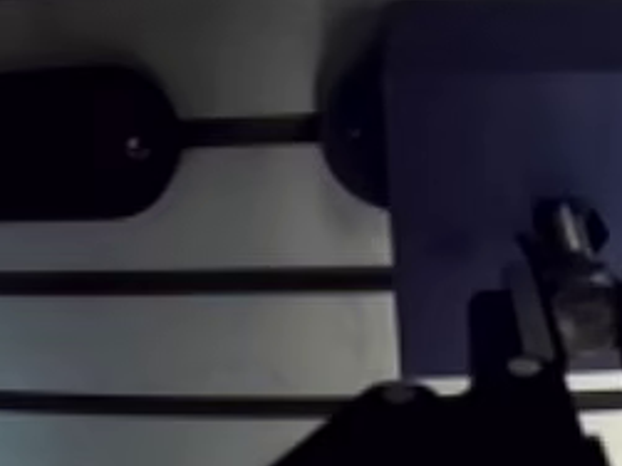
Where along the depth axis is the point at (x=219, y=333), counting from the camera? -> around 31.0 cm
How far does the point at (x=298, y=157) lie from the point of view of this shot? -> around 27.8 cm
Can you tell me which is farther away, the block at (x=561, y=142) or the point at (x=313, y=348)? -> the point at (x=313, y=348)
Tell me how far into the scene the point at (x=563, y=95) sits, measured from the camera. -> around 18.6 cm
Find the distance between the block at (x=561, y=142) and the point at (x=219, y=333). -> around 15.3 cm
depth check: the point at (x=283, y=281) vs the point at (x=504, y=211), which is farther -> the point at (x=283, y=281)
The point at (x=110, y=60) closer than 20 cm to the lens? Answer yes or no. -> no
Give the 3D distance separating the point at (x=504, y=211) and the point at (x=298, y=157). -> around 9.2 cm
